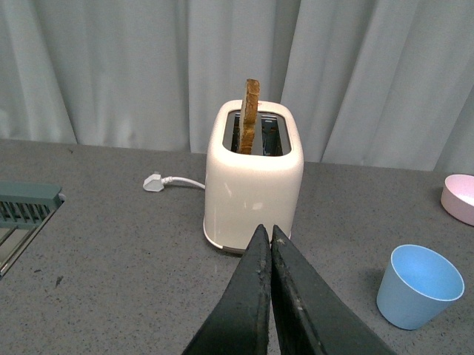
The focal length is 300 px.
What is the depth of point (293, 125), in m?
0.450
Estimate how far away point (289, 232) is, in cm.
44.9
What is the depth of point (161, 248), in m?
0.449
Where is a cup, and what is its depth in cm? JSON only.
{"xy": [422, 284], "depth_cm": 37.0}
